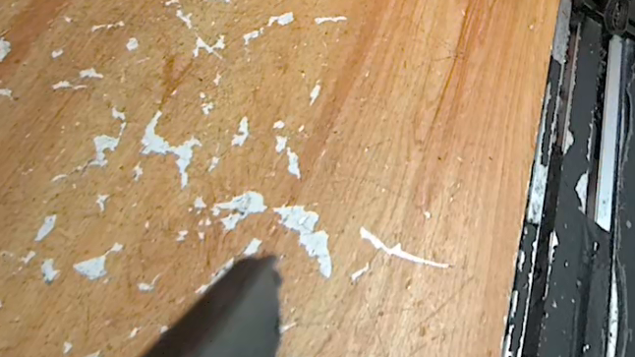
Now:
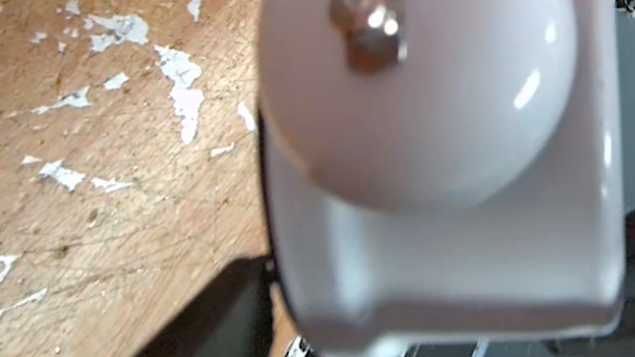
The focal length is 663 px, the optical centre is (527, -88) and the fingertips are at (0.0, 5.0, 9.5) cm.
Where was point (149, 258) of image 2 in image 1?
out of view
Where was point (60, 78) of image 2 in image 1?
[208, 259]
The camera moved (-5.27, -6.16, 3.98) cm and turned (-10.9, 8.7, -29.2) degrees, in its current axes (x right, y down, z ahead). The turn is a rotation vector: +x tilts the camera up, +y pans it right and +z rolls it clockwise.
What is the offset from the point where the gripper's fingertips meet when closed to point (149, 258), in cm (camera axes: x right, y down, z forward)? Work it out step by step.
In image 1: out of view, so can't triangulate
Depth ≈ 24.9 cm
Right of the camera ≈ -14.2 cm
Down from the camera ≈ 12.2 cm
Offset = (right, down, depth) − fingertips = (-14.2, 12.2, 24.9) − (0.0, 5.0, 9.5) = (-14.2, 7.2, 15.4) cm
Would the fingertips close on that exact spot? no
